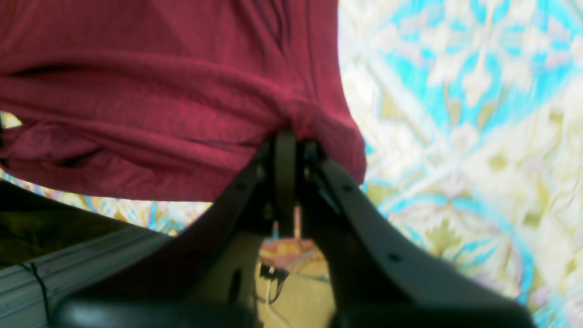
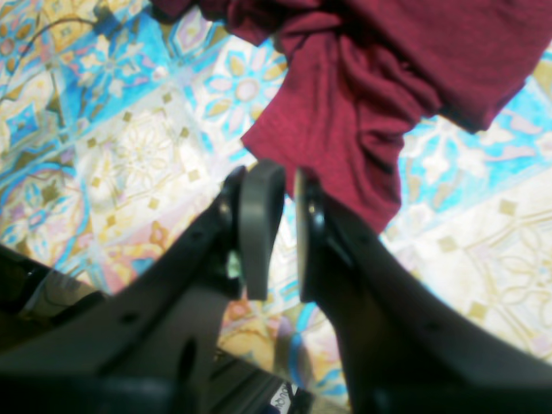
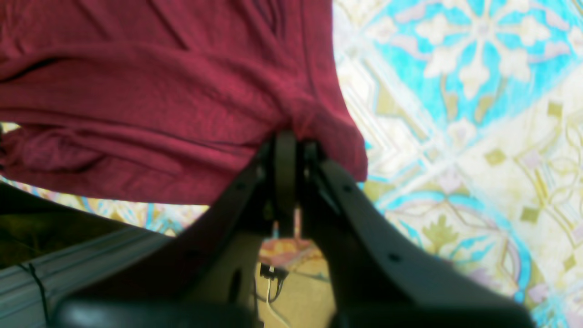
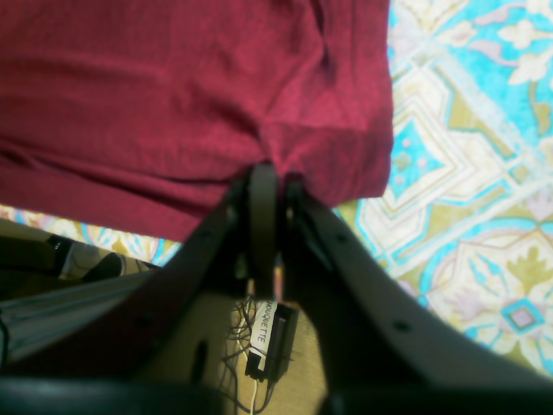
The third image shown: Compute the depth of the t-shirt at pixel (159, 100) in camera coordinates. about 16.8 cm
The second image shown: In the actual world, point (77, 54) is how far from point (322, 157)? about 22.7 cm
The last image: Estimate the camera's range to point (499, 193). about 15.1 cm
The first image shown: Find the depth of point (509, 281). about 12.9 cm
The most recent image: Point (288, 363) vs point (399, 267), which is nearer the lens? point (399, 267)
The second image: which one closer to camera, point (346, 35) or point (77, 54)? point (346, 35)
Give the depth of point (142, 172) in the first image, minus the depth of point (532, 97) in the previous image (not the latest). 6.5 cm
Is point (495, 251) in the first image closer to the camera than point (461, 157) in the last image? yes
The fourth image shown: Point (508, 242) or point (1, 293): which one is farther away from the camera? point (1, 293)
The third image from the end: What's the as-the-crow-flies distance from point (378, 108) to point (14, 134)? about 28.6 cm
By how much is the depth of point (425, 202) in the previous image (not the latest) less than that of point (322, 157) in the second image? 5.0 cm
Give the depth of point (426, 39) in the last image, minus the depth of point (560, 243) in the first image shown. 4.4 cm
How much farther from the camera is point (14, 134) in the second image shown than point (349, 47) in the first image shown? 11.5 cm
